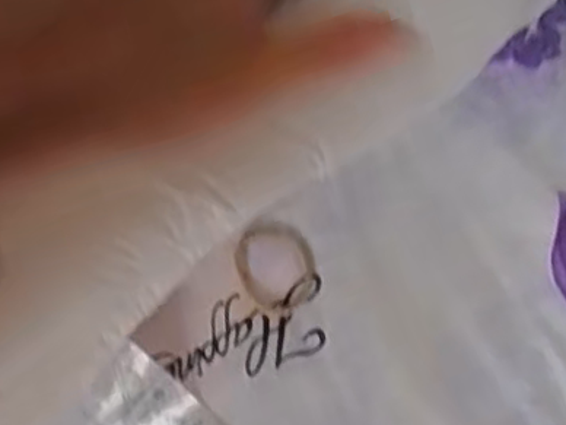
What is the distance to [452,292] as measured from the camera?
0.57 m

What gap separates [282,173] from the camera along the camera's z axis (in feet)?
1.61

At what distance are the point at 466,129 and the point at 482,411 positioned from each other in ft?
0.64

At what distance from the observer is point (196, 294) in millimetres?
565

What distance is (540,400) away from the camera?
0.54m

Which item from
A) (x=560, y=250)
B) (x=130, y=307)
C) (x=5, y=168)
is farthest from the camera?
(x=560, y=250)

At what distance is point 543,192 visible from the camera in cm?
58.9

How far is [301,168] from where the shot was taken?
1.634 ft

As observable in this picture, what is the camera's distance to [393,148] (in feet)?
1.95

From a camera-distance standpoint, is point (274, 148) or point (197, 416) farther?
point (197, 416)

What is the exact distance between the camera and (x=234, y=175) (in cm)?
47.3

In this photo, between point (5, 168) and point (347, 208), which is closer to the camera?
point (5, 168)

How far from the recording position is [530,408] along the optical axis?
0.53m

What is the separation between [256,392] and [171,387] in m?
0.05

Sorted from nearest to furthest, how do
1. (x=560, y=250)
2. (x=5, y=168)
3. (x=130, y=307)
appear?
(x=5, y=168)
(x=130, y=307)
(x=560, y=250)

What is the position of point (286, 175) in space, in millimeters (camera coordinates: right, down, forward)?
(2, -21, 494)

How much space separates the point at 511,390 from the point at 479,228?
0.11m

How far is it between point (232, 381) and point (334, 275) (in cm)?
9.7

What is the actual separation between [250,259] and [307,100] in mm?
139

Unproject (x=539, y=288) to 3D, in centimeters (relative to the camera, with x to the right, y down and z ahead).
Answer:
(16.9, 5.0, 56.4)

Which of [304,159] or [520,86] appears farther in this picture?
[520,86]

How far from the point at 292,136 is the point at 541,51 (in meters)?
0.26

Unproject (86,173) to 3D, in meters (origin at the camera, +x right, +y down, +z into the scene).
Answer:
(-0.105, -0.021, 0.461)
